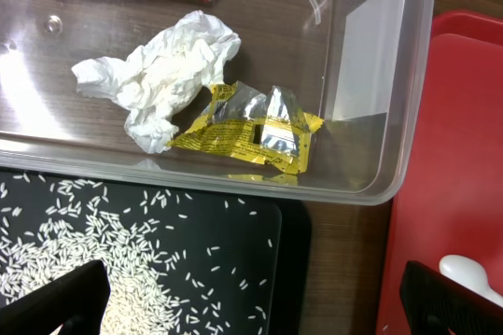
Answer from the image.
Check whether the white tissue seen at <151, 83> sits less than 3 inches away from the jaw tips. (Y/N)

N

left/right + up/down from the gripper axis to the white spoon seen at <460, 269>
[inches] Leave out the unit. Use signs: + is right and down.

(7.2, 5.0)

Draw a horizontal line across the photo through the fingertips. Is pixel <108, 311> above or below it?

below

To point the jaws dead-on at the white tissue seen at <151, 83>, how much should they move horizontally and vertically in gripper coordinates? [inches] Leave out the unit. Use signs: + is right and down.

(-2.6, -1.4)

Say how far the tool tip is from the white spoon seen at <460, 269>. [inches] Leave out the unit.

10.2

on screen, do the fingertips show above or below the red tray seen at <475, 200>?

below

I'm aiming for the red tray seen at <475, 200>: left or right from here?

right

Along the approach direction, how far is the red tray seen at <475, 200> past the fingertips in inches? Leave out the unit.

6.6

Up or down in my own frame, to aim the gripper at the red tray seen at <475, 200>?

down

